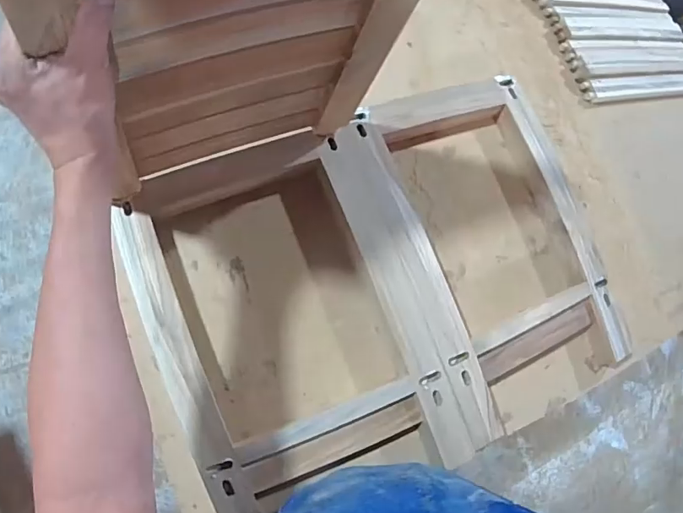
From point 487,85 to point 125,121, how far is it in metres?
0.52

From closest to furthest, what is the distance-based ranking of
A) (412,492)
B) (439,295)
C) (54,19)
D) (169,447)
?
(54,19)
(412,492)
(169,447)
(439,295)

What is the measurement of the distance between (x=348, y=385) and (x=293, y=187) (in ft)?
0.84

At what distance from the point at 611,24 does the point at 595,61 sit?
0.13m

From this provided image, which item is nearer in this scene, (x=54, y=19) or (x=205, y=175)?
(x=54, y=19)

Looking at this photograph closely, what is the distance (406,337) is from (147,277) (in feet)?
0.99

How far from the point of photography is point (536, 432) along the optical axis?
1.52 metres

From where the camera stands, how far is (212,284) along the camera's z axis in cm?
60.2

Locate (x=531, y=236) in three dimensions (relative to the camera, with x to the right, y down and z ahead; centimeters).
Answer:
(27.8, -2.9, 72.4)

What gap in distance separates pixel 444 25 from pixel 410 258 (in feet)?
1.38

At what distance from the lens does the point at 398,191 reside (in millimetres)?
636

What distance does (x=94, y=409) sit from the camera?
29.3 centimetres

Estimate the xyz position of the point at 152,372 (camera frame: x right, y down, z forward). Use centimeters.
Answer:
(-21.5, 13.3, 55.8)

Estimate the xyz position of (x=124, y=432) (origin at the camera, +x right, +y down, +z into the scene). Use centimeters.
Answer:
(-14.2, 11.6, 30.8)

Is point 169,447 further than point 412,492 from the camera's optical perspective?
Yes

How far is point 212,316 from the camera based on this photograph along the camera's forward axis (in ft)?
1.94

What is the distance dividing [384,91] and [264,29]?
1.200ft

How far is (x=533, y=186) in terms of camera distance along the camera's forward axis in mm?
746

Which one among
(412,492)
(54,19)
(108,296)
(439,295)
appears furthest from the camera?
(439,295)

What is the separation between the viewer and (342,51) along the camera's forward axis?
0.46 metres

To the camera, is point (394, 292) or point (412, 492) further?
point (394, 292)

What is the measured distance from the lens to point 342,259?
0.65 m

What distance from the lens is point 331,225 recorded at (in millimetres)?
658
